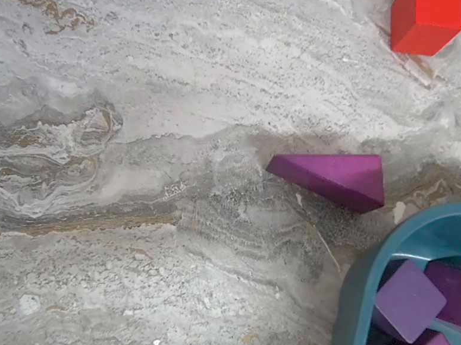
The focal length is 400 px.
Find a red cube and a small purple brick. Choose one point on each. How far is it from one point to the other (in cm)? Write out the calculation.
Red cube: pixel (427, 14), depth ≈ 22.1 cm
Small purple brick: pixel (407, 301), depth ≈ 20.1 cm
Difference in the image plane ≈ 14.6 cm
Depth difference = 22.1 - 20.1 = 2.0 cm
Straight-line distance = sqrt(difference in the image plane^2 + depth difference^2) = sqrt(14.6^2 + 2.0^2) = 14.7 cm
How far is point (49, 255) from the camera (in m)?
0.214
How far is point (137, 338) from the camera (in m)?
0.215
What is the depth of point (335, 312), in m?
0.229
